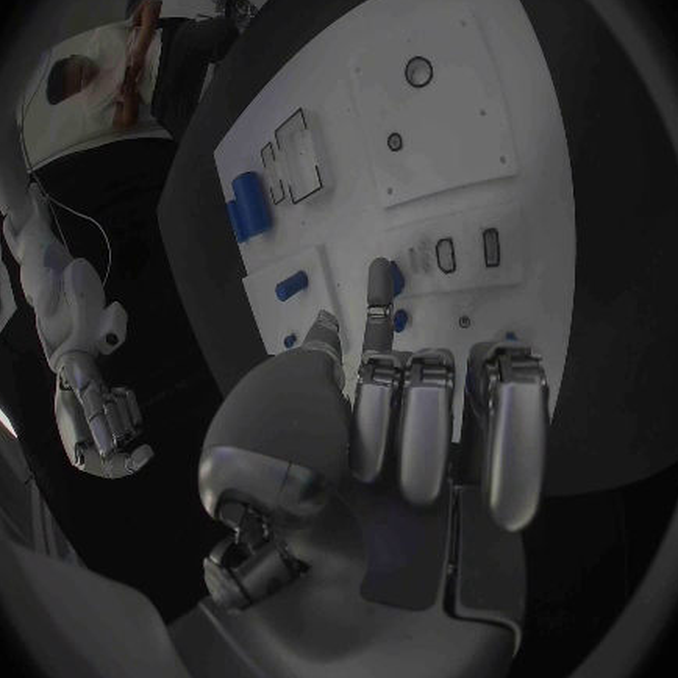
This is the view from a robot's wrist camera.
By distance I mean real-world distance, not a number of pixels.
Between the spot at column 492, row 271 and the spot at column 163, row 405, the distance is 1289 mm.
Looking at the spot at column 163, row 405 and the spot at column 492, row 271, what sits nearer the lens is the spot at column 492, row 271.
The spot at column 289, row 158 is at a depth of 186 mm.
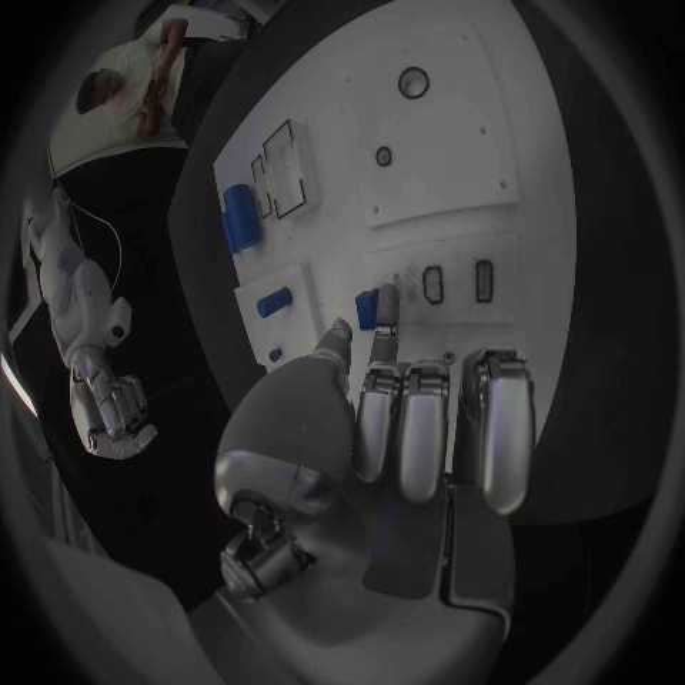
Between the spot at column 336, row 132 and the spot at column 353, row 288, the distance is 114 mm.
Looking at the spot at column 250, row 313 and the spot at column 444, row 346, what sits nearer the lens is the spot at column 444, row 346.
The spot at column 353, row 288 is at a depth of 178 mm.
